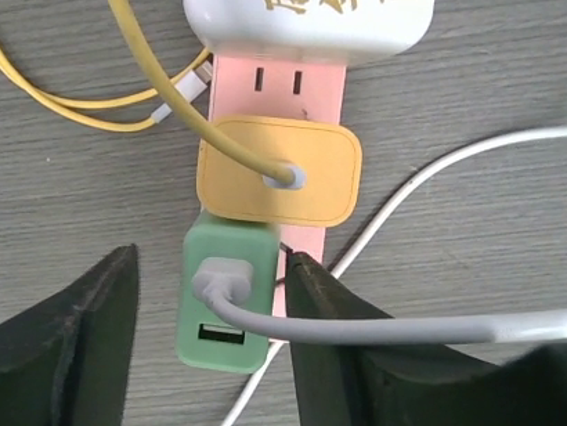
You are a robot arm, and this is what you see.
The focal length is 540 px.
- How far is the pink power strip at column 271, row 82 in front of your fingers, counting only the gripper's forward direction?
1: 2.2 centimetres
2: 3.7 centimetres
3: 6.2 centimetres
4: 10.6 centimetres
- 3
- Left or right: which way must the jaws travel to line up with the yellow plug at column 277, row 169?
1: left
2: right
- 2
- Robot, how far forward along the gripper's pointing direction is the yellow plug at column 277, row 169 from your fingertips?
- 0.7 centimetres.
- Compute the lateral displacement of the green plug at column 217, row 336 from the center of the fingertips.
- Right: 0.2 centimetres.
